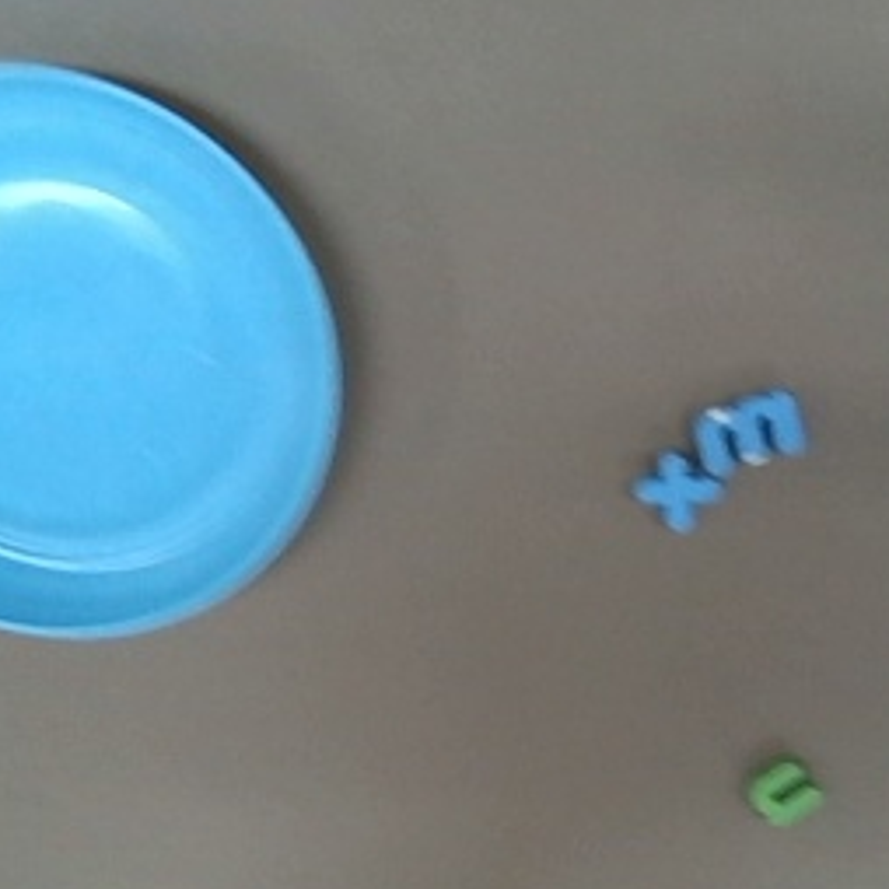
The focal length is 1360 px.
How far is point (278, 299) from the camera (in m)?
0.468
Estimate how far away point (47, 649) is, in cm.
52.2
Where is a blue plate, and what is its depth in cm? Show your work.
Pixel: (36, 334)
Edges: (36, 68), (36, 631)
Apparent size = 631 - 68 = 563 px
Physical size: about 19.8 cm
Distance from the camera = focal length * physical size / apparent size = 1360 * 19.8 / 563 = 47.8 cm
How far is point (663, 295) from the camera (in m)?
0.485
